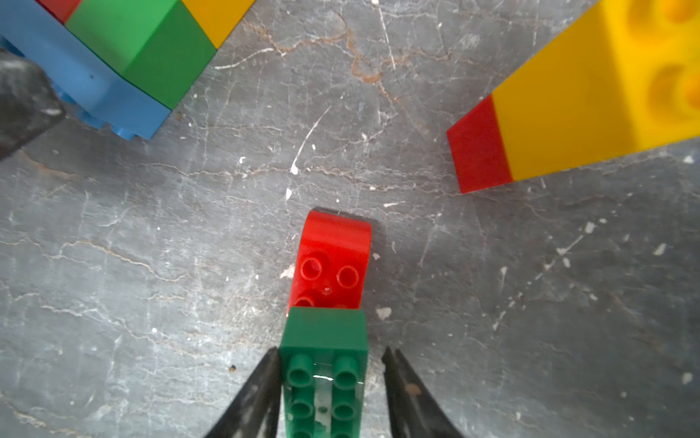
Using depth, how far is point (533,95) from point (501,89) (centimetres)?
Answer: 1.4 cm.
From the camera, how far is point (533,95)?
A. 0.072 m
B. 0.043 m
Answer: A.
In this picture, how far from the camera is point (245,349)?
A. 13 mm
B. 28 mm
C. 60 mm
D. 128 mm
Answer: D.
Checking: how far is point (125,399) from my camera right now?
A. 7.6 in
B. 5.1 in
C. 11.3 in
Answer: B.
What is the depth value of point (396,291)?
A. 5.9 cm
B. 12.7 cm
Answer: B.
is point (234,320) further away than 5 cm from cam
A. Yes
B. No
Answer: A.
